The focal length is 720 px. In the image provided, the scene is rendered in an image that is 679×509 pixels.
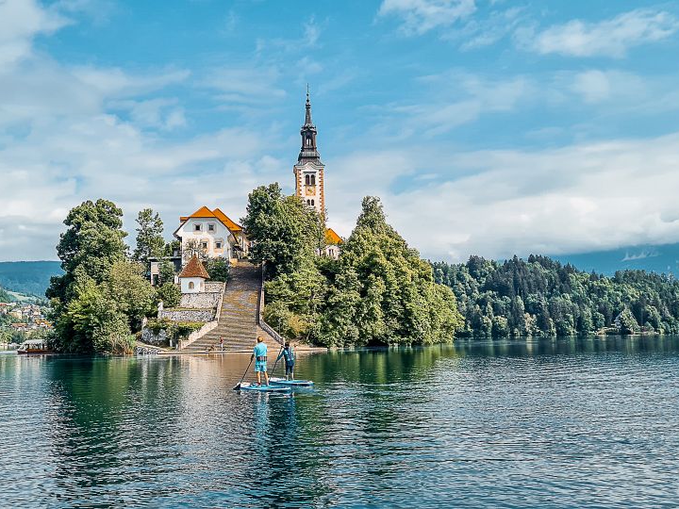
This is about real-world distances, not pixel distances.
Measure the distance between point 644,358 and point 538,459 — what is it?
57105 millimetres

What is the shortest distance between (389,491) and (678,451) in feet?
37.2

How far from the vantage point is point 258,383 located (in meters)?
43.4

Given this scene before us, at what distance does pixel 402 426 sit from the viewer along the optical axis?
30.8 m

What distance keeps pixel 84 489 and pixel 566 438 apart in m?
17.5

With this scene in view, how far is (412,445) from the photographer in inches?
1055

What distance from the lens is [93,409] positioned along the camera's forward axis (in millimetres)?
37021

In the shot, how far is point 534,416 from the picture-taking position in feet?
110

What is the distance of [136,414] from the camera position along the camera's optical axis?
34897mm

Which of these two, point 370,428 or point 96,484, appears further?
point 370,428

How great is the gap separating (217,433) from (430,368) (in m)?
36.1

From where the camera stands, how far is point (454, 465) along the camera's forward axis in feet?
77.4

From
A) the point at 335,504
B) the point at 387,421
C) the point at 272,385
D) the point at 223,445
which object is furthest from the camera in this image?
the point at 272,385

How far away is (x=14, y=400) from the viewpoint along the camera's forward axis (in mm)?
41943

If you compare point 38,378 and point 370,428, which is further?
point 38,378

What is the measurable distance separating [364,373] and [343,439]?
2877cm

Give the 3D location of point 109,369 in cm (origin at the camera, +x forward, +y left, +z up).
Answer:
(6455, 2086, -1052)

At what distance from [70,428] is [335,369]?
32.8 metres

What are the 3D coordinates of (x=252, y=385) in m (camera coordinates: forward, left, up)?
(42.40, 5.16, -7.78)

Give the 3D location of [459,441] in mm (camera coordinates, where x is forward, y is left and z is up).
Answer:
(27500, -4512, -7059)

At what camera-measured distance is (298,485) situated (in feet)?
69.0

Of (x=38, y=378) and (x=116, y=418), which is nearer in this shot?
(x=116, y=418)

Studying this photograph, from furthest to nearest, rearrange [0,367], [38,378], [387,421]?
[0,367]
[38,378]
[387,421]
